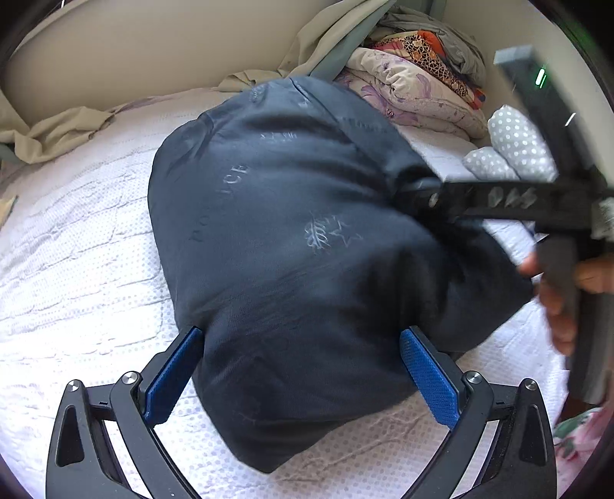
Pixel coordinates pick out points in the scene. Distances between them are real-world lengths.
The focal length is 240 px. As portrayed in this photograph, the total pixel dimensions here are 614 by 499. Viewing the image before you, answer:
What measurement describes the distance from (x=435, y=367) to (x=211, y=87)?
916 millimetres

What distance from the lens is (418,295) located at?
12.8 cm

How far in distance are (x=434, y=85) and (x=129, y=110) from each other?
93.4 cm

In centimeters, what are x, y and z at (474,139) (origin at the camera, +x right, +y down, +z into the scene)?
(69.9, -49.0, 66.8)

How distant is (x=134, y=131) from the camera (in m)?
0.431

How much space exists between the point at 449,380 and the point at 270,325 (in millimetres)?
84

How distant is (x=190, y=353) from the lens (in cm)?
9.9

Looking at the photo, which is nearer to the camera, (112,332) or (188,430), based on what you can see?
(188,430)

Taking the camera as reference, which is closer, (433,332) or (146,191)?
(433,332)

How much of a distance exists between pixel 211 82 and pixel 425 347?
3.027 ft

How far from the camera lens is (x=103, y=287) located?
0.205 m

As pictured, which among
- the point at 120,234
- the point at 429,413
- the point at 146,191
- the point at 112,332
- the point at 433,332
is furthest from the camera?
the point at 146,191

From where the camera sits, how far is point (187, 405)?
153 mm

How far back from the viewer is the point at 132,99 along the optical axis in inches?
20.11

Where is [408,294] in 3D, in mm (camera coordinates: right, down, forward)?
(63, 20, 128)

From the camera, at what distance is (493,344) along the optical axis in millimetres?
208

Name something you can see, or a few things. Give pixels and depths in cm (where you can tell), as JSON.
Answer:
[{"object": "dark navy garment", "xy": [292, 245]}, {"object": "floral quilt", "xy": [414, 96], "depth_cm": 43.5}, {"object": "beige sheet", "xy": [58, 130]}, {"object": "bed", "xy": [76, 268]}]

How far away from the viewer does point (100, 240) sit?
244 mm
